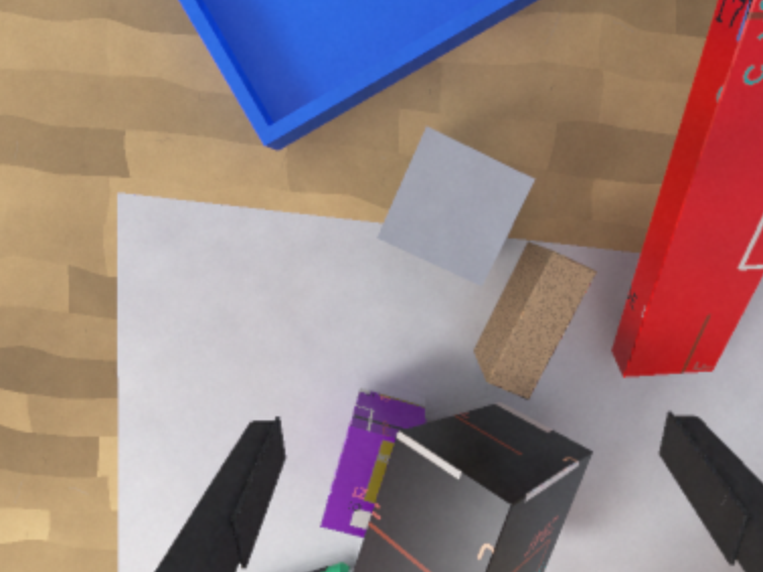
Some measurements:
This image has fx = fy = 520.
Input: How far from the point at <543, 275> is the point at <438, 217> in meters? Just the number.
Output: 0.044
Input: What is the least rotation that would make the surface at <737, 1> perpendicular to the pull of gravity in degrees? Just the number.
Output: 90
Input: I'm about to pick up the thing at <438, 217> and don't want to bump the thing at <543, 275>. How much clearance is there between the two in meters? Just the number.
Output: 0.018
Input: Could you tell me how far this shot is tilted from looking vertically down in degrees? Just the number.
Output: 10
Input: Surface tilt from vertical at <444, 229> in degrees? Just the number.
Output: 90
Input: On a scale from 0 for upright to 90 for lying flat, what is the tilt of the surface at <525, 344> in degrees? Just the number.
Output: 90
